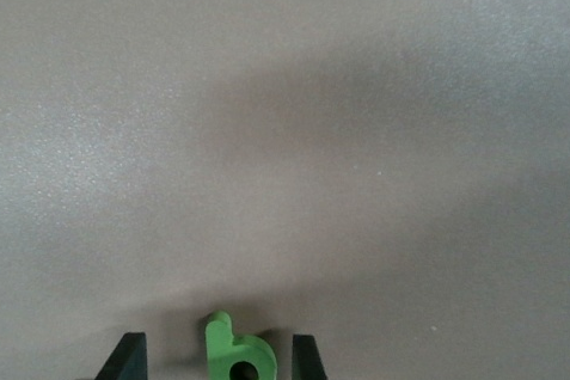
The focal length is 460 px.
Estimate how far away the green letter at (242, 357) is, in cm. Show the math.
Real size ≈ 2.4 cm
Endpoints: (207, 361), (275, 355)
Size in pixels = √((275 - 207)² + (361 - 355)²) = 68 px
Distance from the camera = focal length · real size / size in pixels = 460 · 2.4 / 68 = 16.2 cm
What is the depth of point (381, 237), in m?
0.160
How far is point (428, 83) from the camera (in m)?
0.151
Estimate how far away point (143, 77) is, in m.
0.156
